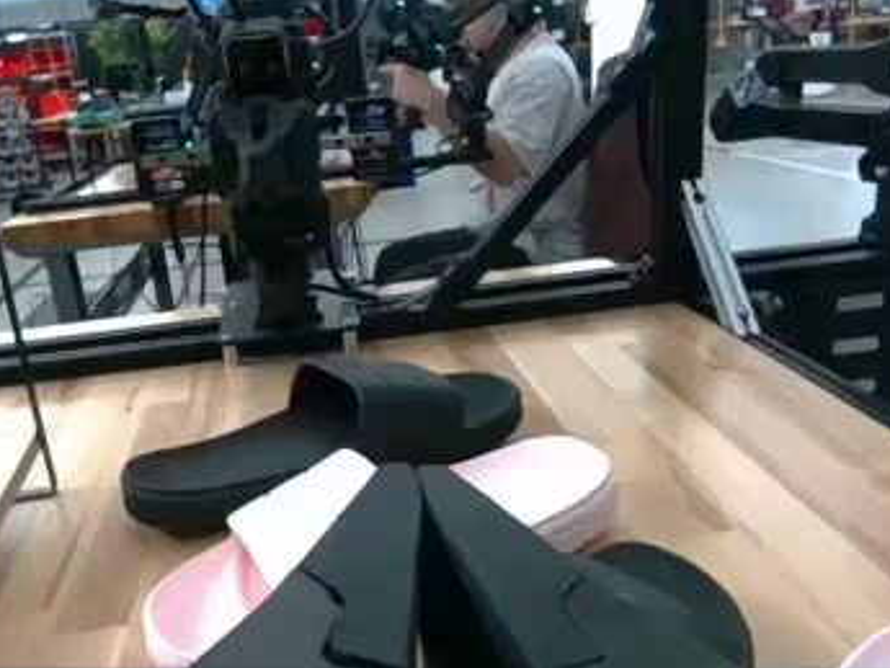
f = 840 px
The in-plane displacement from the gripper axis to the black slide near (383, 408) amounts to 1 cm right and 14 cm down.
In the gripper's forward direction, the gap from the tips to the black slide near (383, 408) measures 36 cm.
